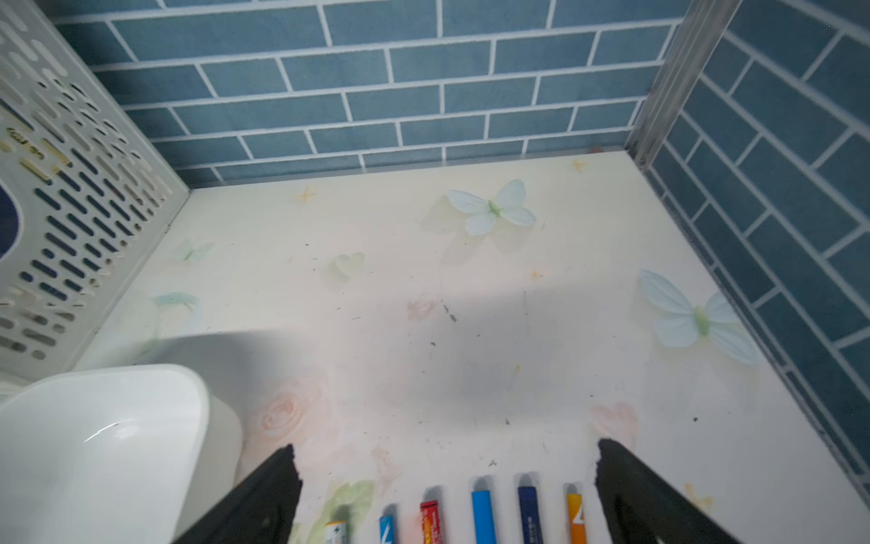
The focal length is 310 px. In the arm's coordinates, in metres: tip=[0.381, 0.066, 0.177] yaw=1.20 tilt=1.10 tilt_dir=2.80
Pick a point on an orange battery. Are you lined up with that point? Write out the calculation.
Orange battery: at (575, 499)
Spot straight below the gripper: (449, 493)
Offset right in the picture: about 0.037 m
Offset up in the picture: about -0.010 m
Picture right, in the arm's axes = (cos(yaw), sin(yaw)) = (cos(1.20), sin(1.20)) = (0.362, 0.932)
Picture up, in the arm's axes = (-sin(yaw), cos(yaw)) = (-0.932, 0.362)
Move = offset right * picture right + offset up * picture up = 0.037 * (0.362, 0.932) + (-0.010) * (-0.932, 0.362) = (0.023, 0.031) m
Goal = tip + move = (0.381, 0.066) + (0.023, 0.031) = (0.404, 0.097) m
Length of the move = sqrt(0.023^2 + 0.031^2) = 0.039 m
Lined up (within 0.02 m)? 0.039 >= 0.02, so no
